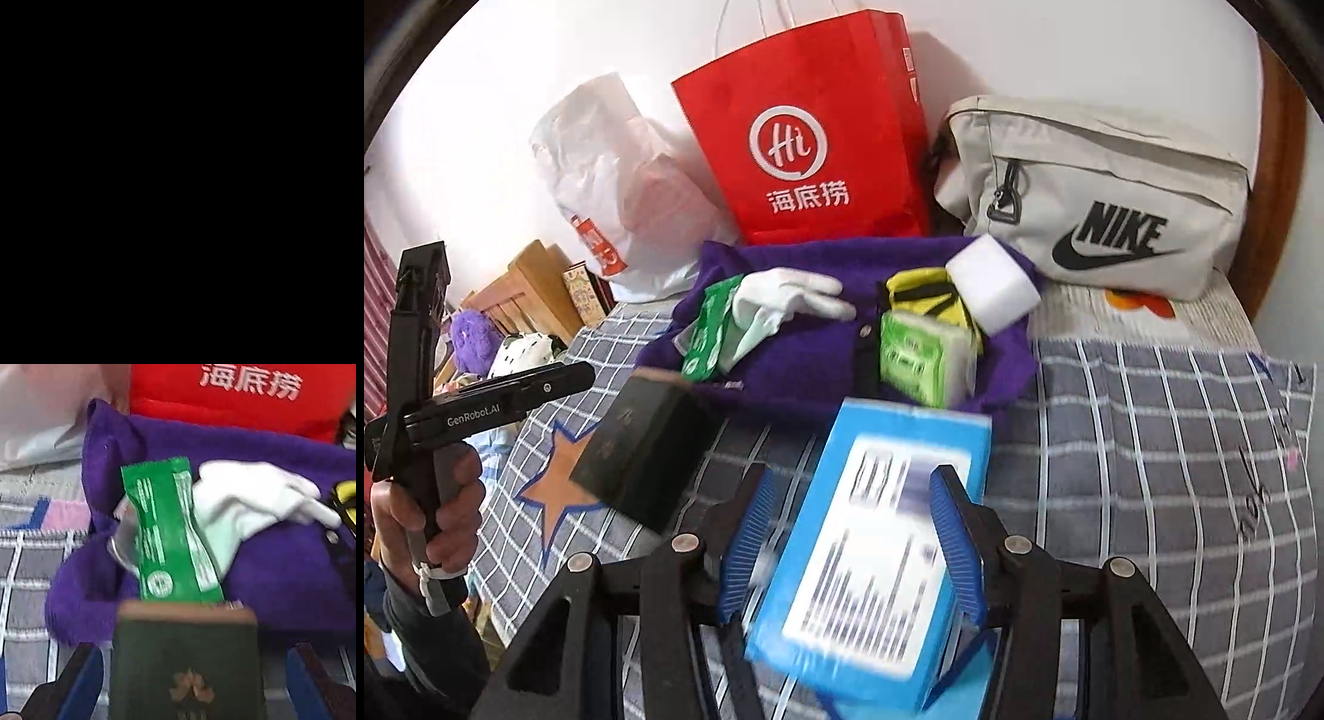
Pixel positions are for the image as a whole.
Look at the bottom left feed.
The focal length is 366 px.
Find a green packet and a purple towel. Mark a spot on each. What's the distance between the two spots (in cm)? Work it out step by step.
Green packet: at (171, 531), depth ≈ 26.6 cm
Purple towel: at (278, 585), depth ≈ 28.4 cm
Offset across the image ≈ 9.3 cm
Depth offset = 28.4 − 26.6 = 1.8 cm
Straight-line distance = √(offset across the image² + depth offset²) = √(9.3² + 1.8²) = 9.5 cm
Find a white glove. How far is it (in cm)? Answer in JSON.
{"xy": [254, 495], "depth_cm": 26.7}
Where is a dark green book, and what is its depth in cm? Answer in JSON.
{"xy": [189, 715], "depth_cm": 16.0}
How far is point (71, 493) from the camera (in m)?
0.311
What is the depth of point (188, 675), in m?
0.172
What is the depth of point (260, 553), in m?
0.299
